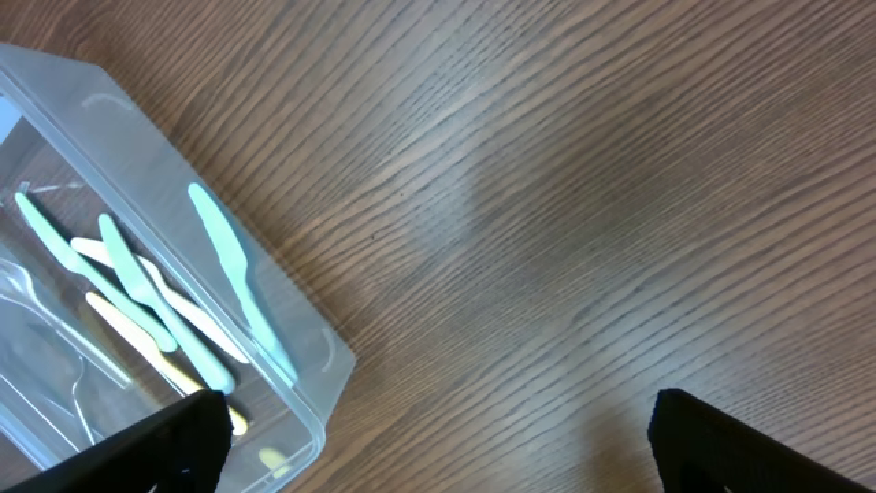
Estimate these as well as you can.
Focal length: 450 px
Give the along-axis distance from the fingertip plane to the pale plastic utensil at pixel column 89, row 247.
Around 250 millimetres
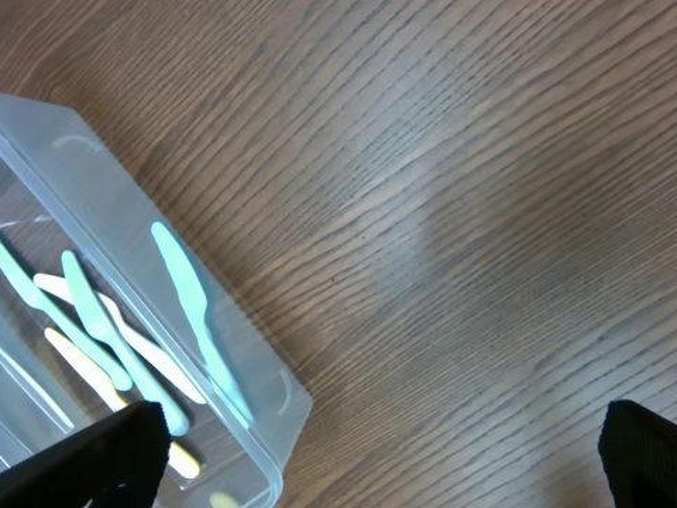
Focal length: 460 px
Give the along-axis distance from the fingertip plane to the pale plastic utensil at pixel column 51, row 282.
Around 253 millimetres
